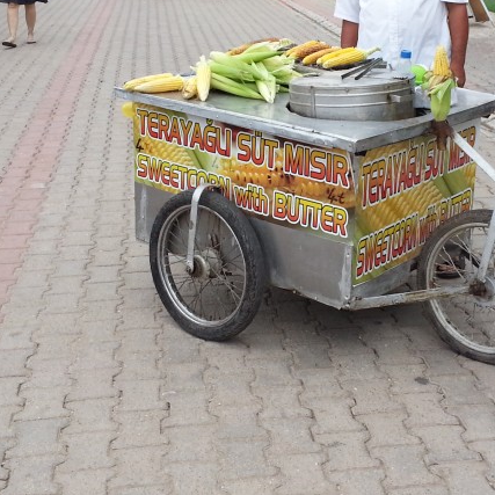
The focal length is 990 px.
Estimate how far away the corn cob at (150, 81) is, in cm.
439.5
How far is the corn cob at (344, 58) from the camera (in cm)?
446.5
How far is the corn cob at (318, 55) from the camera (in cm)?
463.7
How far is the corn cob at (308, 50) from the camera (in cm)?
480.9
